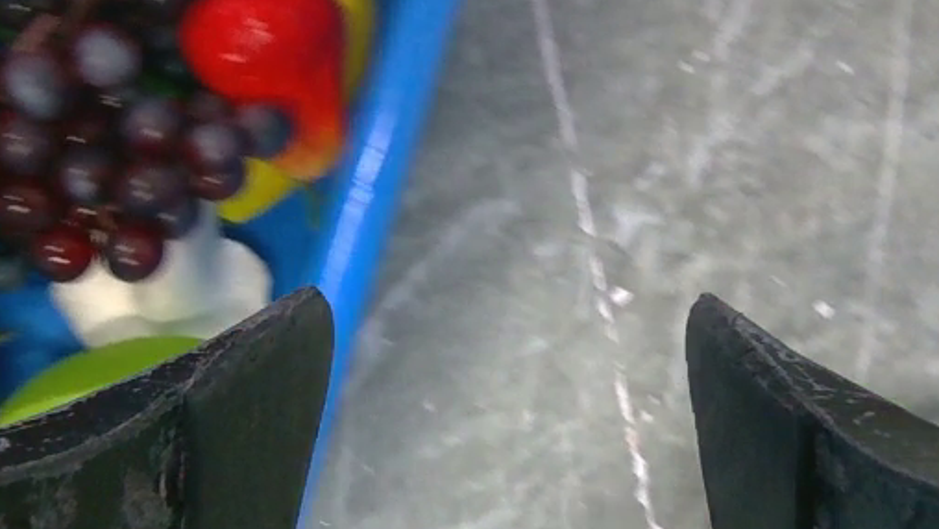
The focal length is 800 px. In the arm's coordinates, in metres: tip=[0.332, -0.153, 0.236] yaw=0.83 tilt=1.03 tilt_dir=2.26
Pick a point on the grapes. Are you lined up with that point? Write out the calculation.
Grapes: pixel (73, 113)
Going straight down, the gripper lands at: (416, 306)
Offset right in the picture ≈ -0.118 m
Offset up in the picture ≈ 0.059 m
Picture right, in the arm's axes = (cos(yaw), sin(yaw)) = (cos(0.83), sin(0.83)) = (0.675, 0.738)
Picture up, in the arm's axes = (-sin(yaw), cos(yaw)) = (-0.738, 0.675)
Move = offset right × picture right + offset up × picture up = -0.118 × (0.675, 0.738) + 0.059 × (-0.738, 0.675) = (-0.123, -0.047) m
Target = tip + move = (0.332, -0.153) + (-0.123, -0.047) = (0.209, -0.200) m
Length of the move = √((-0.123)² + (-0.047)²) = 0.132 m
Lined up (within 0.02 m)? 0.132 ≥ 0.02, so no
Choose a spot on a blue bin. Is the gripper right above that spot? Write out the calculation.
Blue bin: pixel (405, 113)
Going straight down, the gripper lands at: (416, 306)
Offset right in the picture ≈ -0.015 m
Offset up in the picture ≈ 0.059 m
Picture right, in the arm's axes = (cos(yaw), sin(yaw)) = (cos(0.83), sin(0.83)) = (0.675, 0.738)
Picture up, in the arm's axes = (-sin(yaw), cos(yaw)) = (-0.738, 0.675)
Move = offset right × picture right + offset up × picture up = -0.015 × (0.675, 0.738) + 0.059 × (-0.738, 0.675) = (-0.054, 0.029) m
Target = tip + move = (0.332, -0.153) + (-0.054, 0.029) = (0.278, -0.124) m
Length of the move = √((-0.054)² + 0.029²) = 0.061 m
Lined up (within 0.02 m)? 0.061 ≥ 0.02, so no
